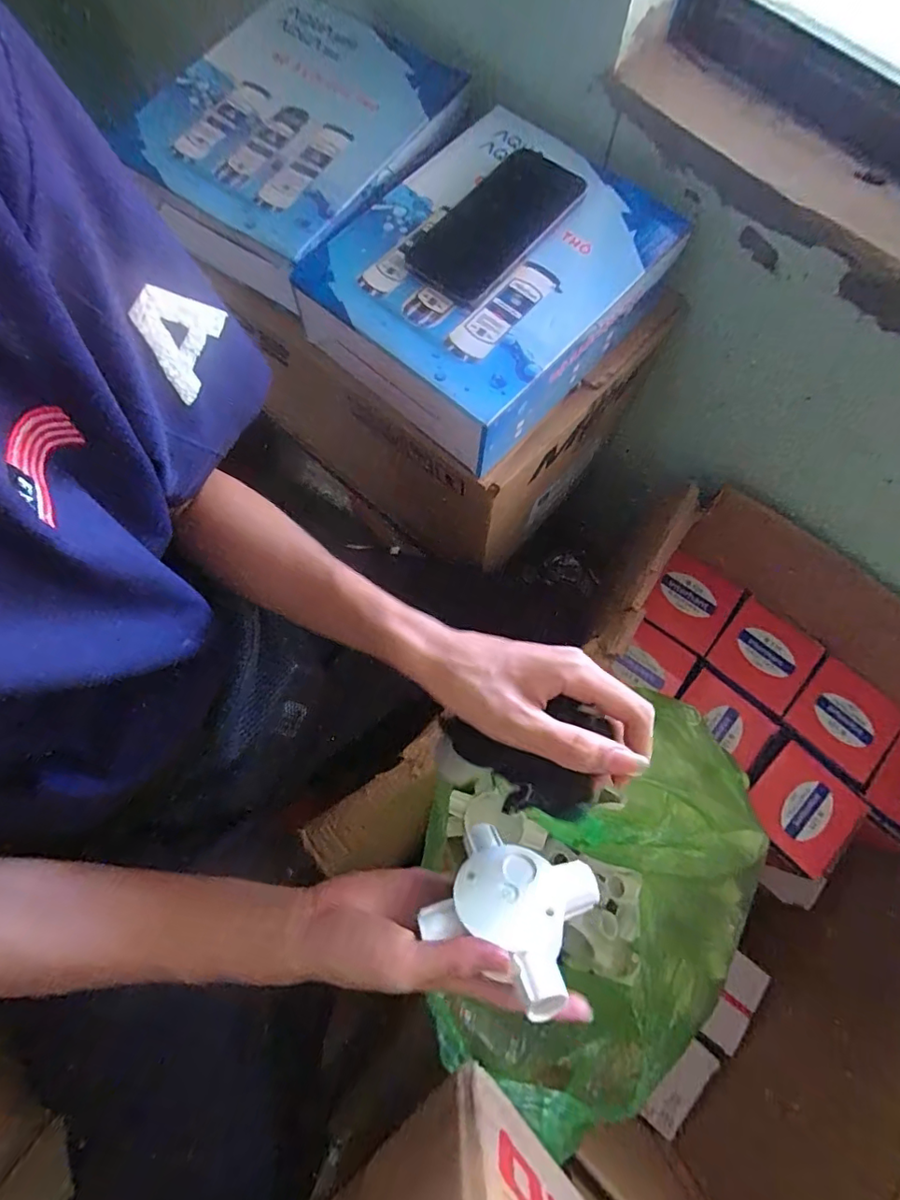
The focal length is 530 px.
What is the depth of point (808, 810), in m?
0.656
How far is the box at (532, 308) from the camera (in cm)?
47.5
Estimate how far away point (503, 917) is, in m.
0.303
